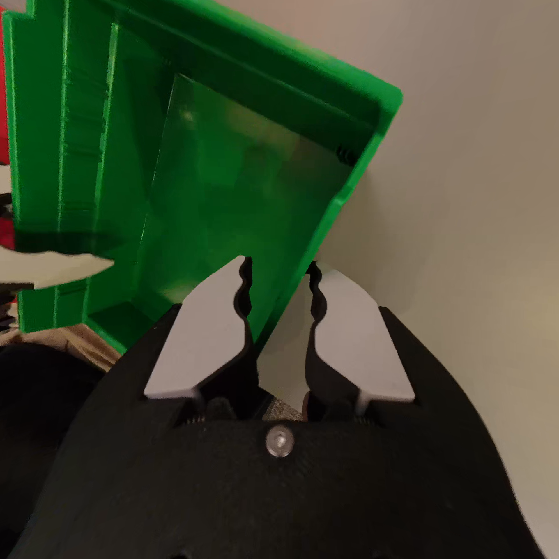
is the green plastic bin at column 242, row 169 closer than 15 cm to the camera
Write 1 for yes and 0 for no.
0
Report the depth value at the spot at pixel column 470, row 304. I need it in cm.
I'd say 16.7 cm.
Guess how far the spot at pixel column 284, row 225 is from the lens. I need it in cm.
Approximately 19.9 cm.
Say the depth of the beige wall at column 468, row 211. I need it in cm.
The beige wall at column 468, row 211 sits about 15.4 cm away.
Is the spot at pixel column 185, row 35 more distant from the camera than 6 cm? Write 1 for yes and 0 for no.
1
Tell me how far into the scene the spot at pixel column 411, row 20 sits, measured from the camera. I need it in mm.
The spot at pixel column 411, row 20 sits about 140 mm away.
